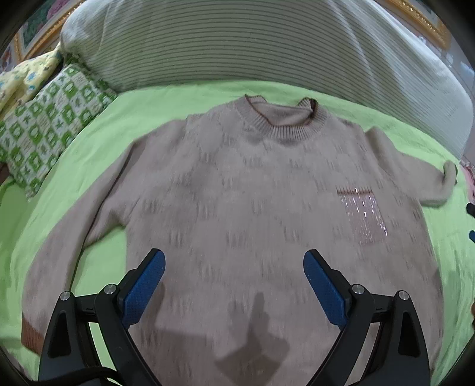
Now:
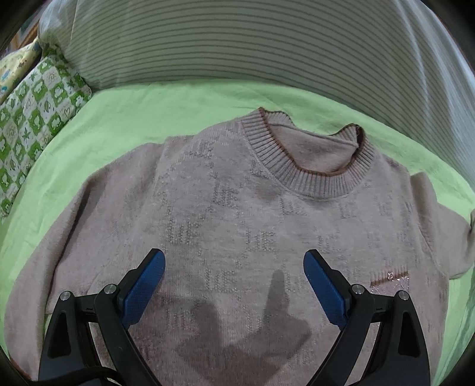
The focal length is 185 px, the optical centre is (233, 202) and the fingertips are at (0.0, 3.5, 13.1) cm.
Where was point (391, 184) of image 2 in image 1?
[345, 134]
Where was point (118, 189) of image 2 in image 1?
[157, 146]
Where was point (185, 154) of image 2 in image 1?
[202, 120]
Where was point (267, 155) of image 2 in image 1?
[252, 118]
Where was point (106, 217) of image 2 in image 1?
[148, 162]
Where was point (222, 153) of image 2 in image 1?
[224, 119]
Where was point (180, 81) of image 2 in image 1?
[189, 83]
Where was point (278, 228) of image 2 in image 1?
[263, 156]
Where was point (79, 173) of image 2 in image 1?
[119, 144]
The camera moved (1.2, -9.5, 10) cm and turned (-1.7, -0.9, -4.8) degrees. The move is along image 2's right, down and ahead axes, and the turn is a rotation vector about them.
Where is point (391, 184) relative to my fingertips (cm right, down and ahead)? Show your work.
Match in image 1: (345, 134)
Lens distortion: too large to triangulate
Estimated depth ≈ 17.1 cm
Right of the camera ≈ 20.2 cm
Down from the camera ≈ -2.3 cm
From the fingertips = (right, down, depth) − fingertips = (20.2, -2.3, 17.1) − (0.0, 3.5, 13.1) = (20.2, -5.8, 4.0) cm
Between the fingers? no
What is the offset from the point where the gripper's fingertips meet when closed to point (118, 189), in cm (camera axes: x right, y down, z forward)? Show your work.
Match in image 1: (157, 146)
Lens distortion: too large to triangulate
Estimated depth ≈ 16.9 cm
Right of the camera ≈ -12.2 cm
Down from the camera ≈ -1.3 cm
From the fingertips = (right, down, depth) − fingertips = (-12.2, -1.3, 16.9) − (0.0, 3.5, 13.1) = (-12.2, -4.8, 3.8) cm
Between the fingers? no
